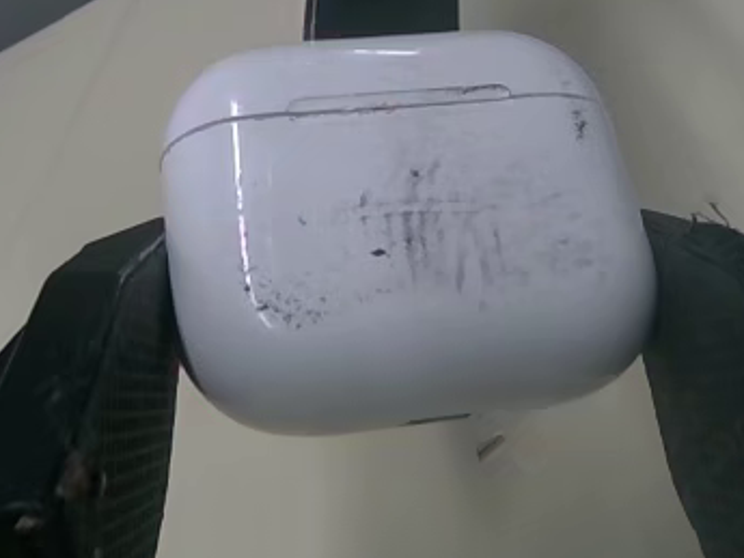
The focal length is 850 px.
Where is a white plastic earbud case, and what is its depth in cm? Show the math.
Position in the image: (406, 222)
Edges: (170, 257), (634, 198)
Size in the image = sqrt((634 - 170)^2 + (257 - 198)^2) = 468 px
Actual size ≈ 4.9 cm
Depth = focal length * actual size / size in the image = 850 * 4.9 / 468 = 8.9 cm
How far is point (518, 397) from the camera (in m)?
0.088
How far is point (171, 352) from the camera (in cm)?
8.9
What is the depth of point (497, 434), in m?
0.185
